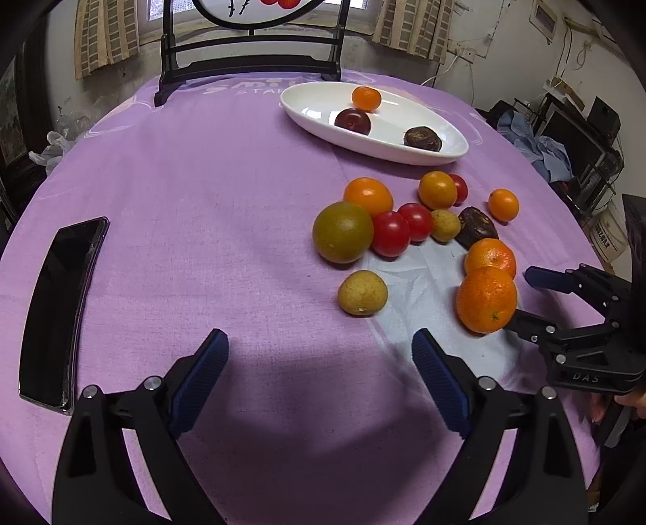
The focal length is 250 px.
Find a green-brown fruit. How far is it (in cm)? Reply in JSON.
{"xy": [342, 231], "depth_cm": 14.0}
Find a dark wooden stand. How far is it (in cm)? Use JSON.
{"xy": [250, 60], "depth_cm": 35.2}
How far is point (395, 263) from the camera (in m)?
0.169
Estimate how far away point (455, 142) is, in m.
0.278
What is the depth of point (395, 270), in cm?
16.5
